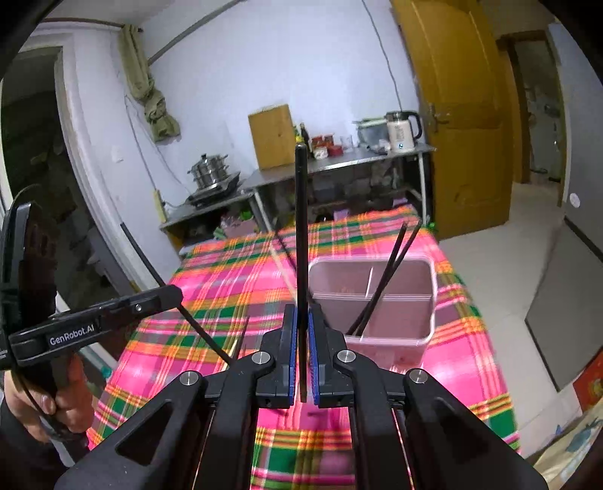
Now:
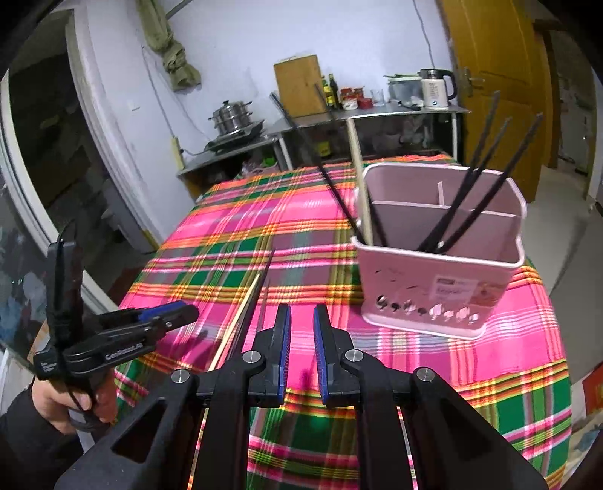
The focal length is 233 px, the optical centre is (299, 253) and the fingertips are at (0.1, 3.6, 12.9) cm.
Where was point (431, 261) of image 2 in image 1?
[353, 344]
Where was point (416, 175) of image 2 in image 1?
[350, 267]
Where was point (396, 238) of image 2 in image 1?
[334, 320]
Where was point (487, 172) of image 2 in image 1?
[406, 259]
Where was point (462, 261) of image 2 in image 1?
[376, 343]
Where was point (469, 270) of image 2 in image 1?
[386, 347]
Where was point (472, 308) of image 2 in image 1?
[398, 367]
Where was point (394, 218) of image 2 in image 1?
[330, 305]
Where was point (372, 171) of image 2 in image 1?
[316, 266]
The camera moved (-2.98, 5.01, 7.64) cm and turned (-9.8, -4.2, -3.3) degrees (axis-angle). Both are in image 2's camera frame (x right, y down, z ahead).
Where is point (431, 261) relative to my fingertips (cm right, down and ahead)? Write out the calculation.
Same point in image 1: (353, 344)
Lens distortion: too large to triangulate
Depth by eye ≈ 14.9 cm
Right of the camera ≈ 9.6 cm
Down from the camera ≈ 0.6 cm
From the fingertips = (right, down, depth) - fingertips = (9.6, 0.6, 14.9) - (0.1, 3.6, 12.9) = (9.5, -3.0, 2.0) cm
Between the fingers? no
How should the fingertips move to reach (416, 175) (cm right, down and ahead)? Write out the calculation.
Same point in image 1: (350, 267)
Lens distortion: too large to triangulate
Depth by eye ≈ 20.0 cm
Right of the camera ≈ 11.6 cm
Down from the camera ≈ -7.6 cm
From the fingertips = (right, down, depth) - fingertips = (11.6, -7.6, 20.0) - (0.1, 3.6, 12.9) = (11.5, -11.2, 7.1) cm
Between the fingers? no
